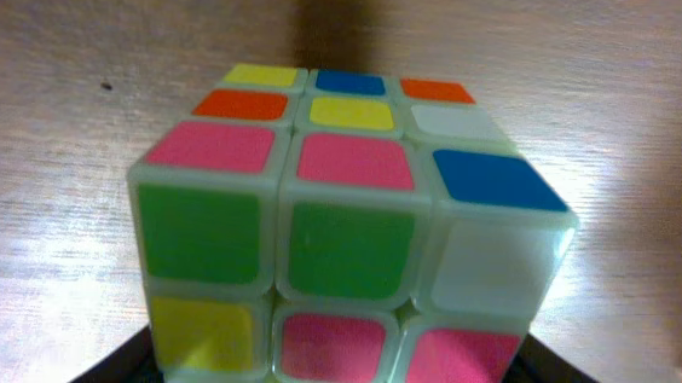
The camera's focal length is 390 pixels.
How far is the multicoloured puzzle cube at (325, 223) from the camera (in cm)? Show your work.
Physical size ≈ 5.8 cm
Opposite edges: (134, 222), (577, 225)
Apparent size = √((577 - 134)² + (225 - 222)²) = 443 px
Distance = focal length × physical size / apparent size = 390 × 5.8 / 443 = 5.1 cm
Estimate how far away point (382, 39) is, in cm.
11.2
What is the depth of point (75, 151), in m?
0.126
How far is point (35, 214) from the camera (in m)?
0.136
